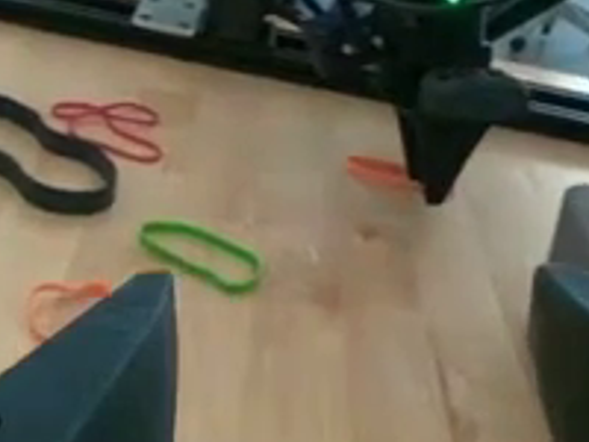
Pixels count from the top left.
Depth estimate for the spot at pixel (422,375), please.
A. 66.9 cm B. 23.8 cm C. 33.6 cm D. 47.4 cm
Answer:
D
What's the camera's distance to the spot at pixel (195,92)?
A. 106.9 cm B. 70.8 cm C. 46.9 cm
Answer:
B
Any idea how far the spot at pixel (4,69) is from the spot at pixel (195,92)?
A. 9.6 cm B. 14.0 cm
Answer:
B
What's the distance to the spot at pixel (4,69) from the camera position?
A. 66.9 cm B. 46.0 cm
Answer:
A
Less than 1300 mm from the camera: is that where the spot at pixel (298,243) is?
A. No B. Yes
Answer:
B
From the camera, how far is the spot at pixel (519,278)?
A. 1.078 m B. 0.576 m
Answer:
B
